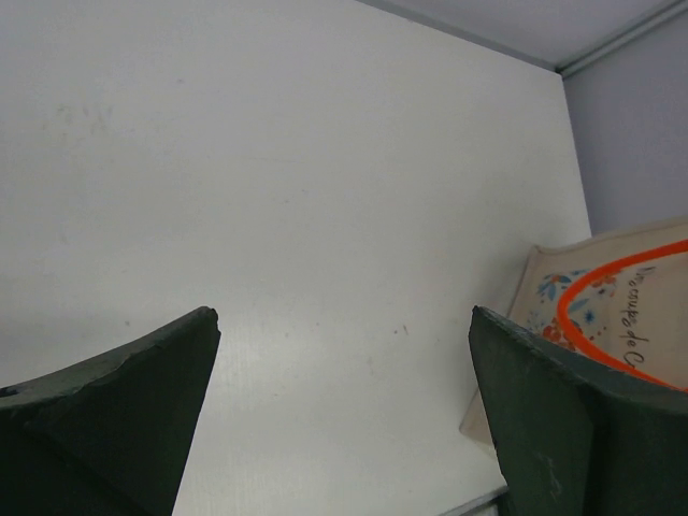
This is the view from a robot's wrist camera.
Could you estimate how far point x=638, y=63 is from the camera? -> 76.6 centimetres
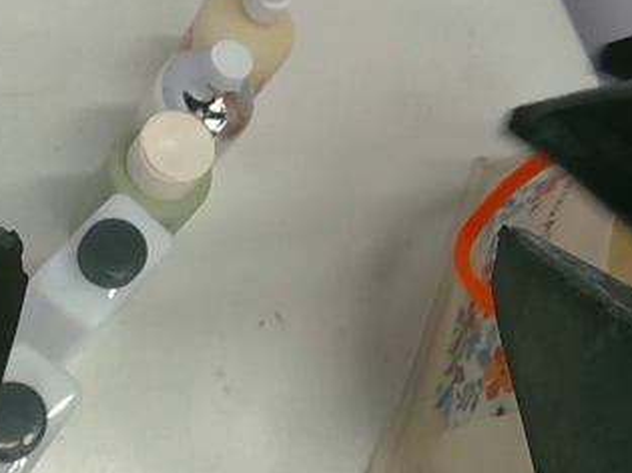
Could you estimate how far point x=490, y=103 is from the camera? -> 83.2 centimetres
